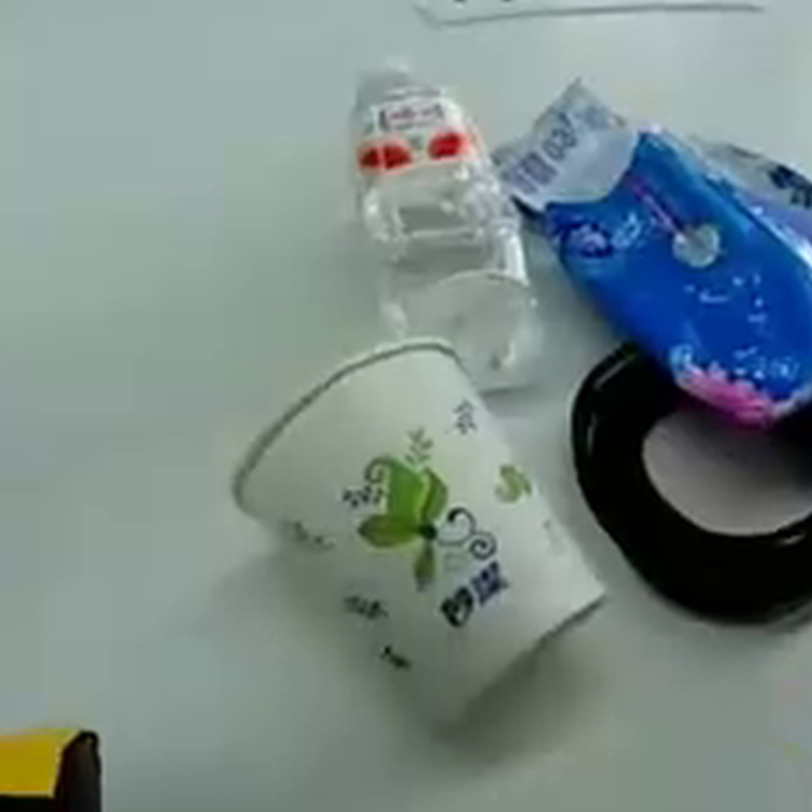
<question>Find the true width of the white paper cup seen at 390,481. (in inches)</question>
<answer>2.2 in</answer>
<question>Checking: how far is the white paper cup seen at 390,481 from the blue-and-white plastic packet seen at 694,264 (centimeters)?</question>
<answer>15.2 cm</answer>
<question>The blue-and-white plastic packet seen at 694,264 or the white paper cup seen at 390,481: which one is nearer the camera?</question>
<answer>The white paper cup</answer>
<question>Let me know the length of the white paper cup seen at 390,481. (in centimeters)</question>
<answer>8.0 cm</answer>
